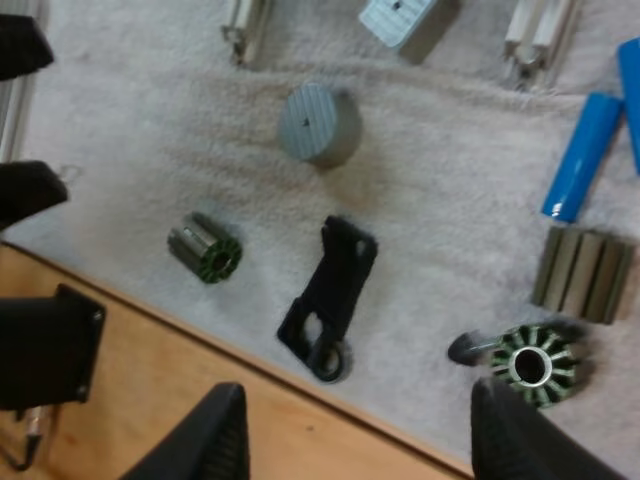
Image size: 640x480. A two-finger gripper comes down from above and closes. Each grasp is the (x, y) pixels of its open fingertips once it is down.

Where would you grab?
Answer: [[184, 285], [251, 210]]

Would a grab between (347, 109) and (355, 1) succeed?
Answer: No

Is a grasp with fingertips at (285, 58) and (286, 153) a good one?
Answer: No

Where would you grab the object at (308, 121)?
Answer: [[308, 179], [343, 77]]

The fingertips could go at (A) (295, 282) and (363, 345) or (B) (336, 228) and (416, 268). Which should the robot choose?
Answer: A

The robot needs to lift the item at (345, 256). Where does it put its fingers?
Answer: [[300, 280], [363, 316]]

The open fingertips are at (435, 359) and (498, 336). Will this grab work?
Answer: No

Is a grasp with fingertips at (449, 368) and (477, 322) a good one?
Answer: Yes

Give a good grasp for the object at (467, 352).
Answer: [[461, 377], [476, 319]]

